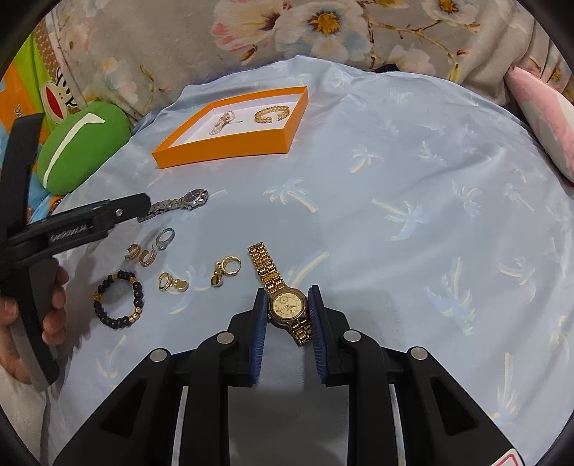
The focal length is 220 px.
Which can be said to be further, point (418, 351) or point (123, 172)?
point (123, 172)

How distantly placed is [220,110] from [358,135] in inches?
12.08

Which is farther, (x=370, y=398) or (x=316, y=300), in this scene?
(x=316, y=300)

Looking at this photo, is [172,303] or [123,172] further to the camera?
[123,172]

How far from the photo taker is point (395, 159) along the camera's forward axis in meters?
0.206

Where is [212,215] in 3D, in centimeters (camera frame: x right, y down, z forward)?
(-6.8, -2.3, 19.0)

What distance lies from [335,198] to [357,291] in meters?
0.085

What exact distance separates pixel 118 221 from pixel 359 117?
31.9cm

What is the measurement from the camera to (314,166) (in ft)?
0.702

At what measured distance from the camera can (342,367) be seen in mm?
66

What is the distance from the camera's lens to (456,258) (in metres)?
0.124

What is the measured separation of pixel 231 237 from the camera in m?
0.169

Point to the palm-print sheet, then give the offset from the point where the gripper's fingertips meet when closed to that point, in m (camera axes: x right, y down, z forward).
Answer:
(413, 172), offset (0.122, -0.104, 0.059)

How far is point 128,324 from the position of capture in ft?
0.419

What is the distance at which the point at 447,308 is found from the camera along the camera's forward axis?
0.105 metres

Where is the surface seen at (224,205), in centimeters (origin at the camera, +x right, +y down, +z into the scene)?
(-5.9, -3.3, 19.7)

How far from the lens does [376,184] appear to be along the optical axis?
183mm

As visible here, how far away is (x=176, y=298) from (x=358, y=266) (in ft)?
0.416

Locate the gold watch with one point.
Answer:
[287,305]
